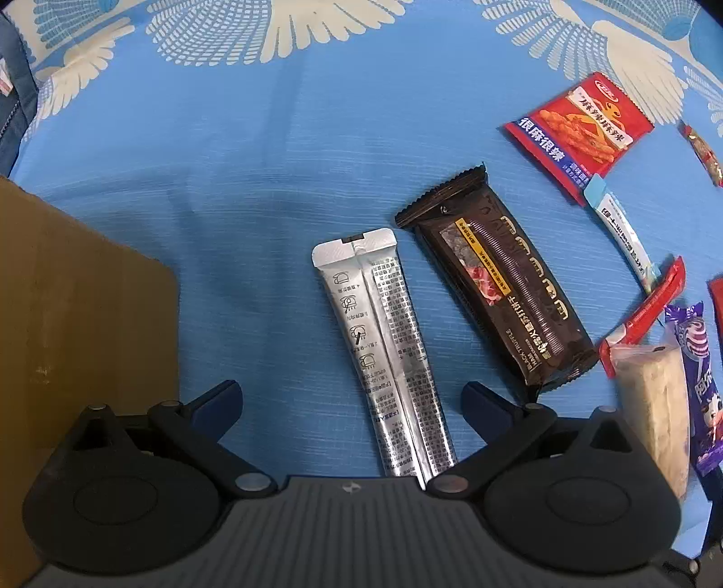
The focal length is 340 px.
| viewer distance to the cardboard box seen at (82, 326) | 8.7 cm |
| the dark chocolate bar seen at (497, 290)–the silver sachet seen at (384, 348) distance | 5.7 cm |
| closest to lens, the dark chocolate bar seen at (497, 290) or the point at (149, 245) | the dark chocolate bar seen at (497, 290) |
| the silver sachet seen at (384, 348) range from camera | 14.7 cm |
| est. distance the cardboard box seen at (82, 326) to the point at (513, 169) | 21.0 cm |
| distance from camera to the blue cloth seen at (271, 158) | 16.8 cm |
